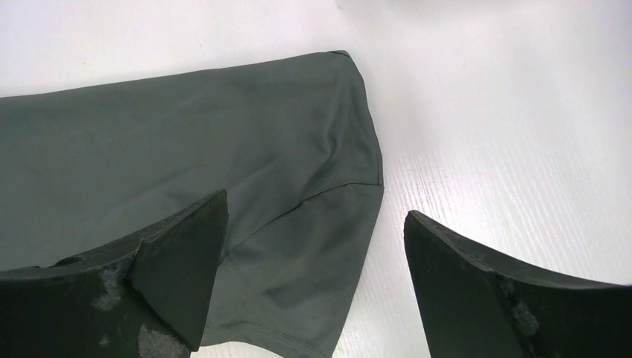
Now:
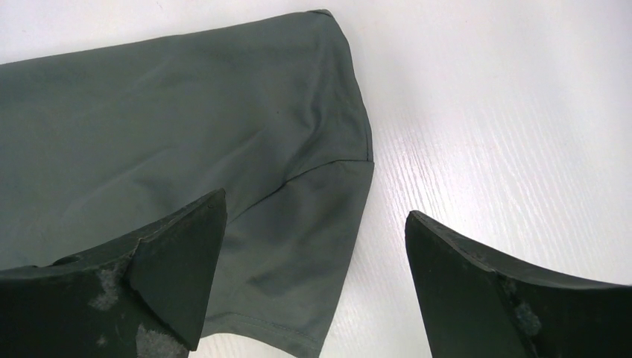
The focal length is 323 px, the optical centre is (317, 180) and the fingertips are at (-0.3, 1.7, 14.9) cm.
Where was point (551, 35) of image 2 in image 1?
[550, 77]
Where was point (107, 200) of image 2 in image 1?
[141, 211]
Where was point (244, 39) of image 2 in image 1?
[272, 74]
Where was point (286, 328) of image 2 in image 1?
[296, 339]
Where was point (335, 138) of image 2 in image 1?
[349, 163]
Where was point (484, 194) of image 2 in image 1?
[486, 219]
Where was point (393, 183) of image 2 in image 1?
[401, 207]
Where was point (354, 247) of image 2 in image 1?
[363, 264]
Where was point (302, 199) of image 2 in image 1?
[317, 217]
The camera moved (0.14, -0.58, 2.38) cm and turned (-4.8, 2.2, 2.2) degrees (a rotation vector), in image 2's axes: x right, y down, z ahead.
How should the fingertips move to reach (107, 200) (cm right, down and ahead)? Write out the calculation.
Match in image 1: (141, 211)
Lens distortion: small
With the camera's turn undone = (141, 211) rotated by (4.8, -2.2, -2.2) degrees = (126, 191)
Parallax in x = 126 - 107 = 19 px
Pixels from centre = 126 - 317 = -191 px
Depth = (focal length · move right - pixels from centre · move ahead) / parallax = (323 · 0.14 - (-191) · 2.38) / 19 = (45.22 - (-454.58)) / 19 = 499.8 / 19 = 26.3 cm
Right of the camera ≈ -17.3 cm
Down from the camera ≈ 1.6 cm
Offset = (right, down, depth) - fingertips = (-17.3, 1.6, 26.3) - (-0.3, 1.7, 14.9) = (-17.0, -0.1, 11.4) cm
If I closed now, would that point be between the fingertips? no
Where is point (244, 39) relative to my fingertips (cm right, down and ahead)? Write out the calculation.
Match in image 1: (272, 74)
Lens distortion: small
With the camera's turn undone = (272, 74) rotated by (4.8, -2.2, -2.2) degrees = (253, 44)
Parallax in x = 253 - 244 = 9 px, too small to triangulate
Estimated depth ≈ 25.4 cm
Right of the camera = (x - centre x) · depth / focal length = (244 - 317) · 25.4 / 323 = -5.7 cm
Down from the camera = (y - centre y) · depth / focal length = (39 - 180) · 25.4 / 323 = -11.1 cm
Offset = (right, down, depth) - fingertips = (-5.7, -11.1, 25.4) - (-0.3, 1.7, 14.9) = (-5.4, -12.8, 10.5) cm
If I closed now, would that point be between the fingertips? no
